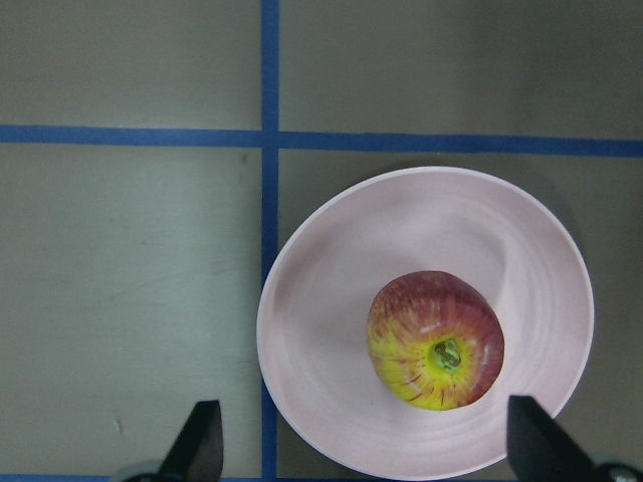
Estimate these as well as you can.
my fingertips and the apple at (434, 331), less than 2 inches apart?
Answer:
No
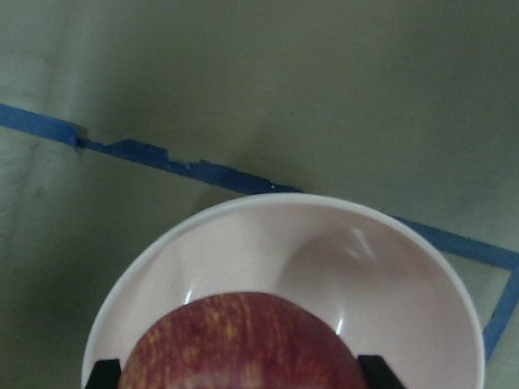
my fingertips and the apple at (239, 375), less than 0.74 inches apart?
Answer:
No
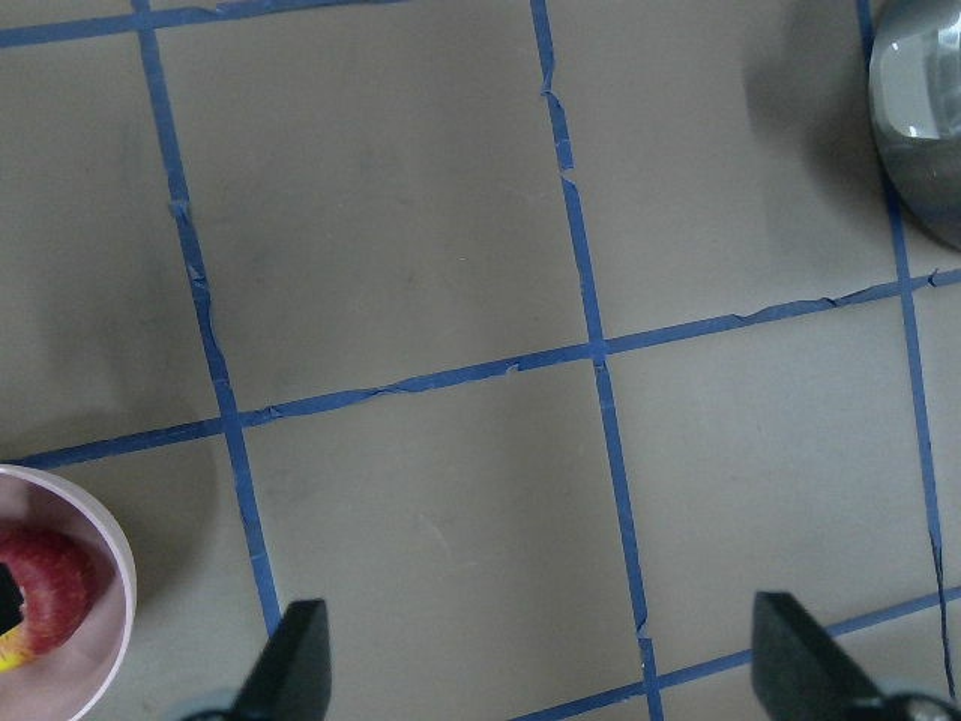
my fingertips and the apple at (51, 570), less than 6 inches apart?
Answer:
No
